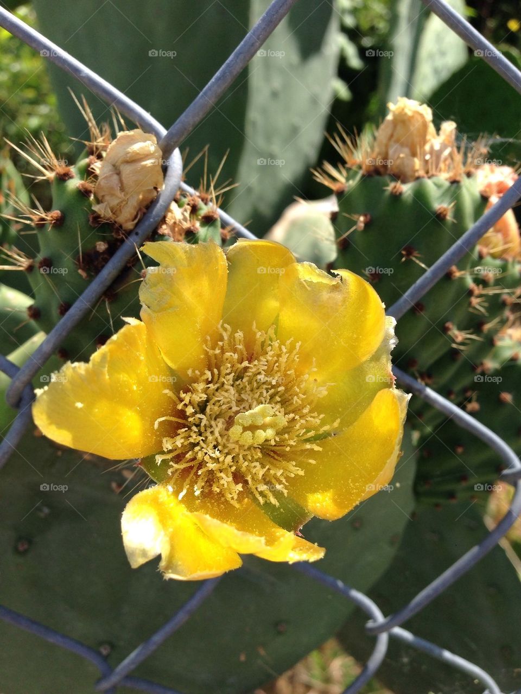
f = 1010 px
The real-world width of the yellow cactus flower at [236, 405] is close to 7.3 centimetres.
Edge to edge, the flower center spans 3.5 centimetres.
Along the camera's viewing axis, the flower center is 21.0 centimetres out.
